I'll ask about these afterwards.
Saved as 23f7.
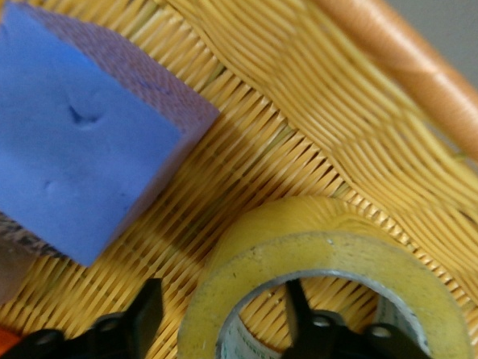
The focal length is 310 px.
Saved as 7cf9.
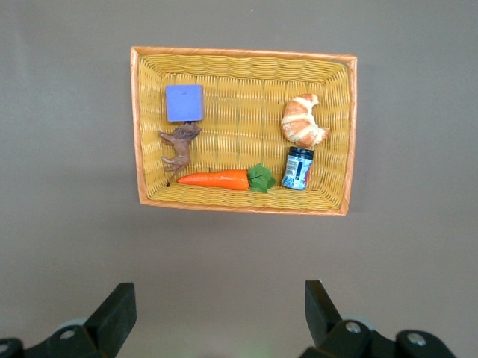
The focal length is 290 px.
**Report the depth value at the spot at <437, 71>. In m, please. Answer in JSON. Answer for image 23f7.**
{"answer_m": 0.076}

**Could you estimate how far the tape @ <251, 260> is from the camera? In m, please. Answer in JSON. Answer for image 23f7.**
{"answer_m": 0.106}

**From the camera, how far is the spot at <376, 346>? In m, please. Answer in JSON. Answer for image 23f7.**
{"answer_m": 0.097}

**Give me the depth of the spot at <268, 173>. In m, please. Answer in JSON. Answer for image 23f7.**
{"answer_m": 0.151}

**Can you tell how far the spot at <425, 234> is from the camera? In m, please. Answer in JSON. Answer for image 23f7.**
{"answer_m": 0.140}

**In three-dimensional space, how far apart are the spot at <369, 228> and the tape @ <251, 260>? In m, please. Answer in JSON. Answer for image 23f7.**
{"answer_m": 0.053}

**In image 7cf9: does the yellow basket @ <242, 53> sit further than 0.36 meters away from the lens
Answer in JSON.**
{"answer": true}

